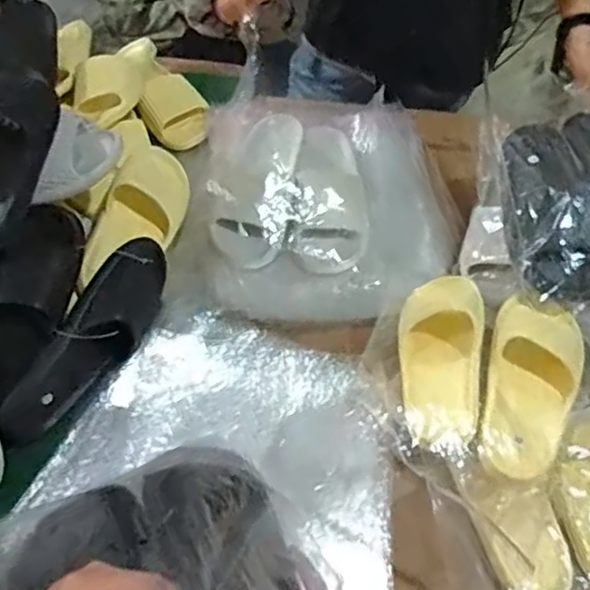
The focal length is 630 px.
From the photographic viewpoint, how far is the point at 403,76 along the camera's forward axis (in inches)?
43.12

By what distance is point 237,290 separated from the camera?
2.705ft

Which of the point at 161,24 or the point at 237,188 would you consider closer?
the point at 237,188

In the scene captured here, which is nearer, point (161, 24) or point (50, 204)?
point (50, 204)

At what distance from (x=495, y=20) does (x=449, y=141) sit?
203 mm

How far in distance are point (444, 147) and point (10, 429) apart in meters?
0.76

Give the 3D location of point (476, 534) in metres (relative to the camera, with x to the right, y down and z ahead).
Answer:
(0.192, 0.254, 0.667)

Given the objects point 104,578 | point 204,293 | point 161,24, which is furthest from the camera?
point 161,24

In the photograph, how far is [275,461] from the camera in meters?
0.72

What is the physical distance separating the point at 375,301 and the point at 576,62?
507mm

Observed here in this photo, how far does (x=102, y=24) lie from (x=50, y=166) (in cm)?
151.2

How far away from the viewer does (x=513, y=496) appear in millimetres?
673

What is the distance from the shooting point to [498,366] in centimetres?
71.2

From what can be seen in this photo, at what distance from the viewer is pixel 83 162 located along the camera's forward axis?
2.410ft

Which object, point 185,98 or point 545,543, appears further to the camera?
point 185,98

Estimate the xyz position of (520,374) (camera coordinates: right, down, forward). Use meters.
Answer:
(0.252, 0.089, 0.705)

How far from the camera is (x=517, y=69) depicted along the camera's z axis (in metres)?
1.40

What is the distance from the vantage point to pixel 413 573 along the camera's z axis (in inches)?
26.56

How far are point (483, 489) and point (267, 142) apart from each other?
523 millimetres

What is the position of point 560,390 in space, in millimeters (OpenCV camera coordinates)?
(291, 104, 691)

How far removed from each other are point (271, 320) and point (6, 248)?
0.32 m

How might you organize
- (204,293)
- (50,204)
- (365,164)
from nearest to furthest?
(50,204), (204,293), (365,164)

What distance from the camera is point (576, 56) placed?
0.96m
